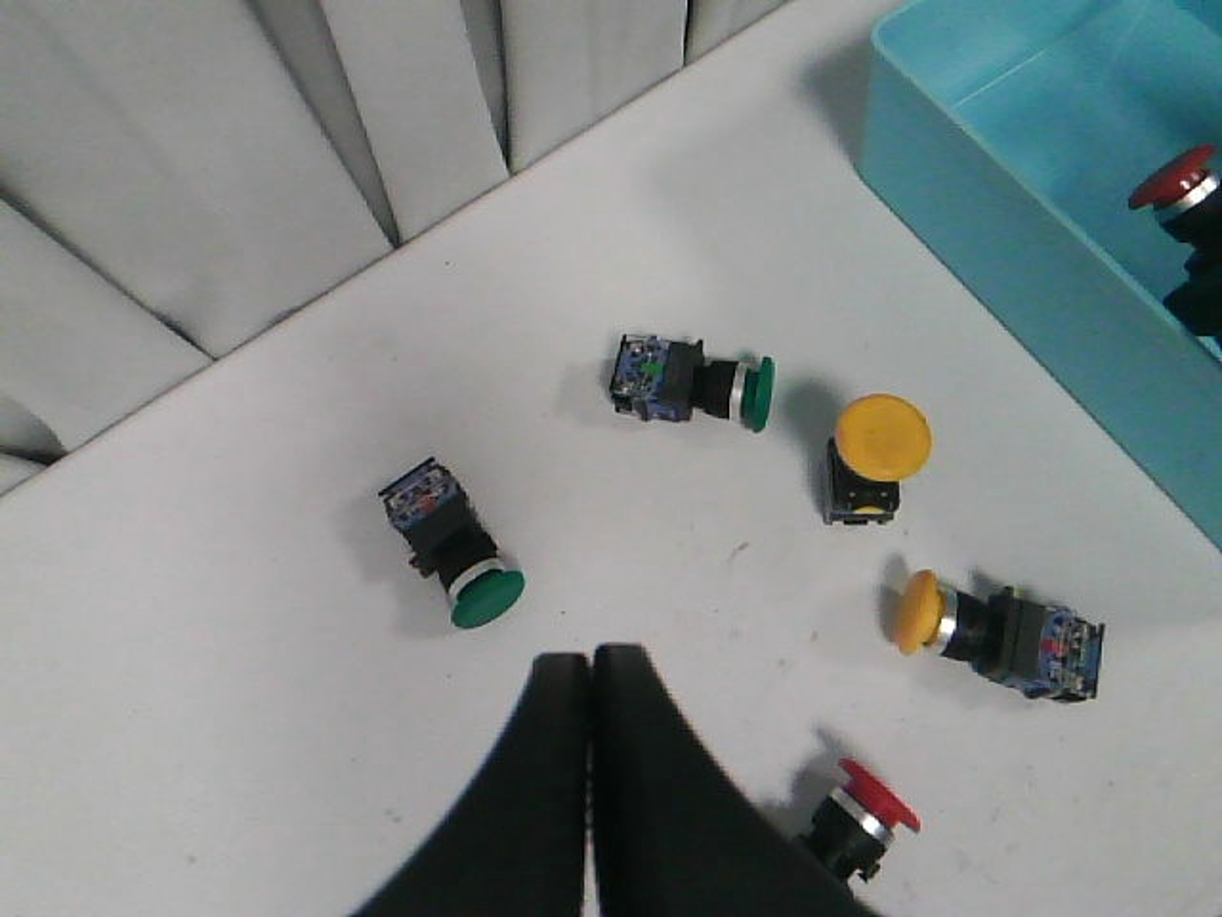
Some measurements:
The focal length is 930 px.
- What's the grasp width for the yellow cap located at 884,440 (inches)?
- The yellow cap located at 884,440 has a width of 1.5 inches.
- Seen from the camera, which is farther off, the box or the yellow cap located at 884,440?
- Between the box and the yellow cap located at 884,440, the greater distance from the camera belongs to the box.
